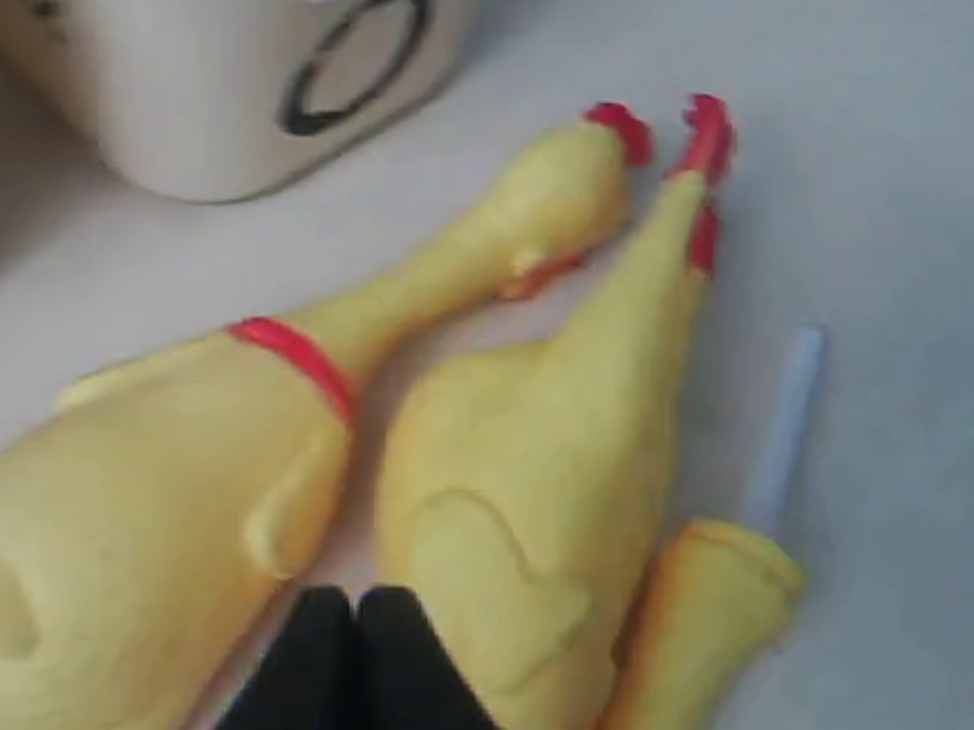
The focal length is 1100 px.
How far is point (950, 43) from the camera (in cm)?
48.1
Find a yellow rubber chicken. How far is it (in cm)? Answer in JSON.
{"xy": [72, 594], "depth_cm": 25.2}
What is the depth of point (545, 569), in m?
0.261
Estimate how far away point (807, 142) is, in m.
0.444
